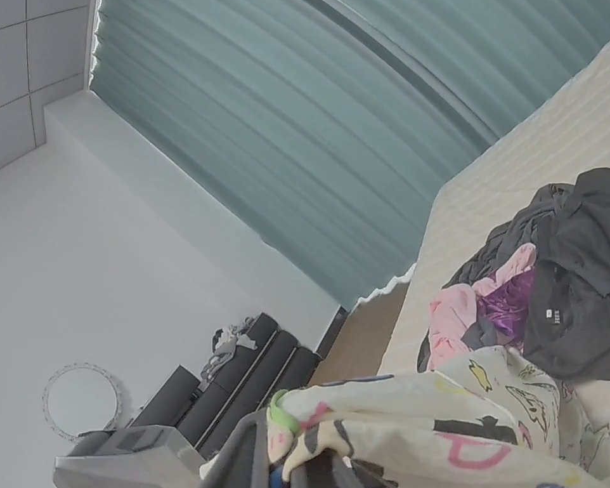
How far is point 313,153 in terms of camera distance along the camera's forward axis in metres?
1.859

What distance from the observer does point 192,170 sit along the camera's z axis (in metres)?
2.344

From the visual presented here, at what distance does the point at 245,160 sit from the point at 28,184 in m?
1.792

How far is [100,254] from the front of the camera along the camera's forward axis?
210.4 centimetres

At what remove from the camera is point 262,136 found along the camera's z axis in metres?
1.929

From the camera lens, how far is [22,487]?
1183 mm

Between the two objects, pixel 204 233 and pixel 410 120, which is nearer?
pixel 410 120

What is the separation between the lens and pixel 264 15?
145.2 centimetres

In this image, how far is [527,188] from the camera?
2.455ft

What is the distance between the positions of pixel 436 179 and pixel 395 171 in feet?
0.709

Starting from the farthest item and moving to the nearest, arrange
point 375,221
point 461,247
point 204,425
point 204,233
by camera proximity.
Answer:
1. point 204,233
2. point 375,221
3. point 204,425
4. point 461,247

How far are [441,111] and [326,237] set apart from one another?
1088 millimetres

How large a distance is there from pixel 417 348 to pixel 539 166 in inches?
22.35

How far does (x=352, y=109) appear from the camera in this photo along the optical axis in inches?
62.92

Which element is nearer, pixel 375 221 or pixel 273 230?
pixel 375 221

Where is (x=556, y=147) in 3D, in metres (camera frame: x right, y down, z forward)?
(0.667, -0.250, 0.736)

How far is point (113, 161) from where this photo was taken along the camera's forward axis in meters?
2.105

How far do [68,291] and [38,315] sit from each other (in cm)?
26.6

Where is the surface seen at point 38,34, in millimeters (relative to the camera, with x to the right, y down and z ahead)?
(-1729, -1411, 1511)

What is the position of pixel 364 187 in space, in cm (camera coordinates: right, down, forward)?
(34.1, -32.0, 185.4)

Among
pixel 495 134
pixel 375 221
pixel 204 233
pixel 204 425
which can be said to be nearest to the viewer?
pixel 495 134

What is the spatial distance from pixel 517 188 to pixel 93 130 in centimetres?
266.6
